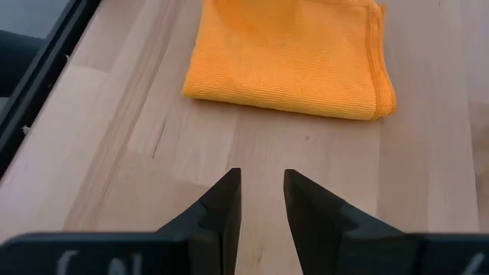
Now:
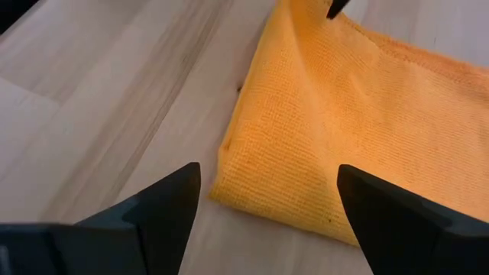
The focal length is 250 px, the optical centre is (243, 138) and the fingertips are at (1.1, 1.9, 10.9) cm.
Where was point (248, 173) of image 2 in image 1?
[198, 78]
